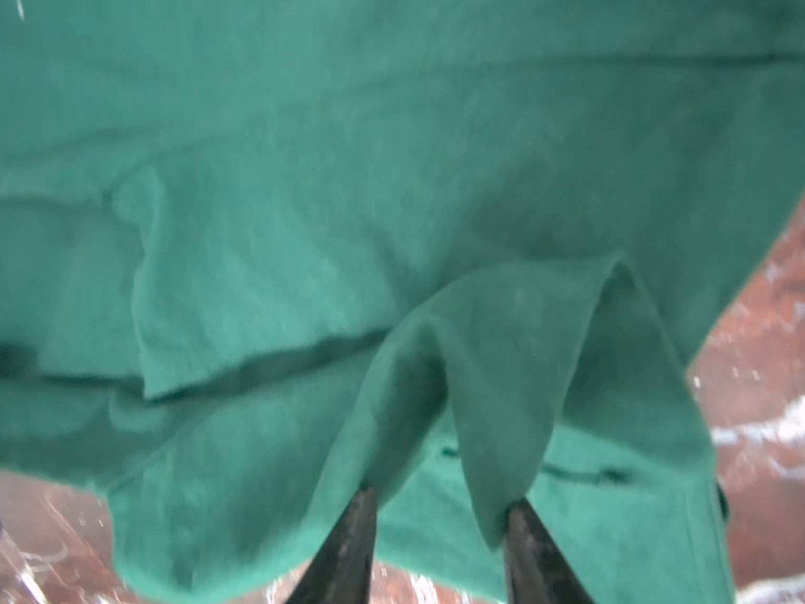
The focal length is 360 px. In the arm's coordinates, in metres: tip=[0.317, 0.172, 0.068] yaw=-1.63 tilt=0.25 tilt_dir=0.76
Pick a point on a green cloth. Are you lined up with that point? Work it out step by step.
Green cloth: pixel (347, 236)
Spot straight below the gripper: (452, 404)
Error right in the image ≈ -0.039 m
Error up in the image ≈ 0.060 m
Image right, in the arm's axes = (cos(yaw), sin(yaw)) = (cos(-1.63), sin(-1.63)) = (-0.059, -0.998)
Image up, in the arm's axes = (-sin(yaw), cos(yaw)) = (0.998, -0.059)
Move = error right × image right + error up × image up = -0.039 × (-0.059, -0.998) + 0.060 × (0.998, -0.059) = (0.062, 0.035) m
New position = tip + move = (0.317, 0.172) + (0.062, 0.035) = (0.379, 0.207) m
Length of the move = √(0.062² + 0.035²) = 0.071 m
Lined up (within 0.02 m)? 0.071 ≥ 0.02, so no
